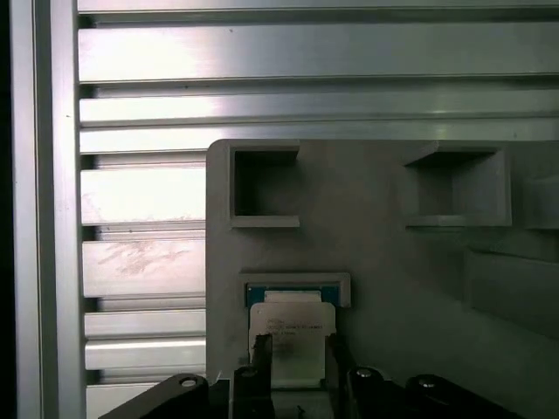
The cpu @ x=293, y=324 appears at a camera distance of 17.1 cm.
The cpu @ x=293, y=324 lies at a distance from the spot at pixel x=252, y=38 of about 15.7 cm.
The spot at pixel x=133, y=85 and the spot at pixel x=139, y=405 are 16.7 cm apart.
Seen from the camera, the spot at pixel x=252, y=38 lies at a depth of 19.5 cm.
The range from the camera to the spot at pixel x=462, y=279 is 18.9 cm.
